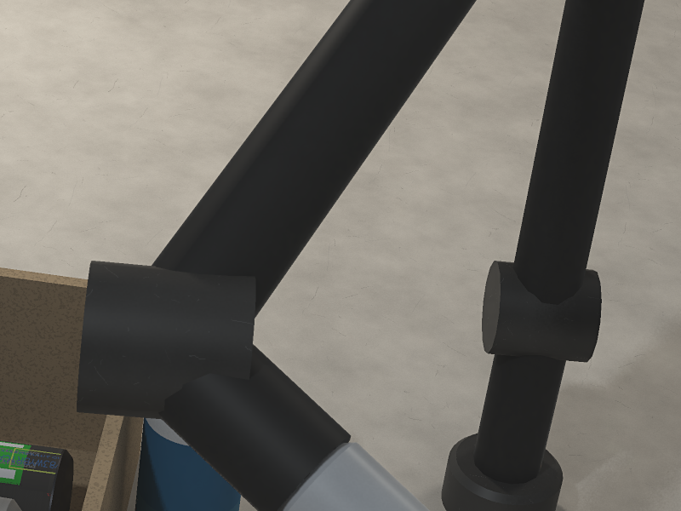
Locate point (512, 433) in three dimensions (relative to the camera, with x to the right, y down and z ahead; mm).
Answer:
(100, 103, 1100)

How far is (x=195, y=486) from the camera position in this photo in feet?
3.322

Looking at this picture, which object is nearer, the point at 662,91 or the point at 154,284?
the point at 154,284

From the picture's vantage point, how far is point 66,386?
1120 mm

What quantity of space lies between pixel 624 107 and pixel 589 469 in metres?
0.533

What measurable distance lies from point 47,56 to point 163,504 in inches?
26.01

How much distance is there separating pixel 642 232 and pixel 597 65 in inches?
19.71

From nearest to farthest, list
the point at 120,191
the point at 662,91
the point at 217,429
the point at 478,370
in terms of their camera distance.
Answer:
the point at 217,429, the point at 478,370, the point at 120,191, the point at 662,91

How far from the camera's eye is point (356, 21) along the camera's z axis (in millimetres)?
728

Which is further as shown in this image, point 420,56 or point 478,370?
point 478,370

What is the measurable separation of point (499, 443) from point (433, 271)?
0.953 ft

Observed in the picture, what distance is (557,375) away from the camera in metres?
1.086

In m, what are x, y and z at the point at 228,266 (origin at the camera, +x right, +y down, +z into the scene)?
(-0.039, 0.004, 0.662)

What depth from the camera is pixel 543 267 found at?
104.4 centimetres

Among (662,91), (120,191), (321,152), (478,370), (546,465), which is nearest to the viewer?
(321,152)

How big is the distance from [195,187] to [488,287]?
403 millimetres

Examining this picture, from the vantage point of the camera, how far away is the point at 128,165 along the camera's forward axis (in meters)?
1.452

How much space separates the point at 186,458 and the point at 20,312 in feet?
0.516

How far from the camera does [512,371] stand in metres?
1.081

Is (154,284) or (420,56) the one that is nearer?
(154,284)

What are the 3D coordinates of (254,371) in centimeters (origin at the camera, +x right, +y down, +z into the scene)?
(-3.0, 4.0, 64.7)

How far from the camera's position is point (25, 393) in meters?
1.124

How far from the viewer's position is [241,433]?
63.8 centimetres
